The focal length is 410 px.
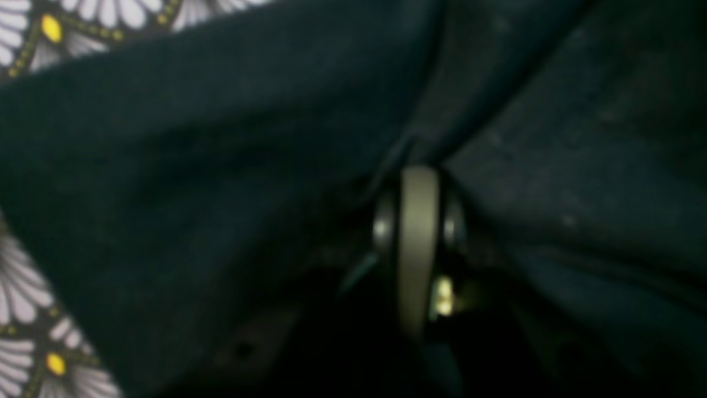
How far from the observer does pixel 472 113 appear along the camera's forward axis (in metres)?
0.096

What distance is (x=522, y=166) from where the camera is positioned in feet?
0.317

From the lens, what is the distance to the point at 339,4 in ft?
0.320

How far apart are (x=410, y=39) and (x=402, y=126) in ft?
0.066

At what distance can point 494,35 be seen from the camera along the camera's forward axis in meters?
0.094

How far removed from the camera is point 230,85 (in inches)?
3.88

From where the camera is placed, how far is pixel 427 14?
9.7 centimetres

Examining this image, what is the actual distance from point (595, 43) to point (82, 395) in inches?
6.14

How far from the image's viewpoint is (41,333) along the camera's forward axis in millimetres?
109

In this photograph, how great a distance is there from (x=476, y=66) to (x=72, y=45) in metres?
0.091

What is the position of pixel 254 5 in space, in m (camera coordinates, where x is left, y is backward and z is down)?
(0.022, -0.099, -0.043)

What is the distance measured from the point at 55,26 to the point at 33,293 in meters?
0.062

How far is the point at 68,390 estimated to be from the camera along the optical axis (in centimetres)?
11.1

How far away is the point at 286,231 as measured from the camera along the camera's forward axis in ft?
0.335

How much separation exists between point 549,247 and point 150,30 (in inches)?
4.14

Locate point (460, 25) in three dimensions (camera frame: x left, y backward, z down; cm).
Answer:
(-2.5, -9.5, -4.0)

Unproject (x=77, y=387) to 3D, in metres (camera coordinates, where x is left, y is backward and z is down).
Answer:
(0.069, -0.111, 0.048)

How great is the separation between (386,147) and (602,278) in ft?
0.206
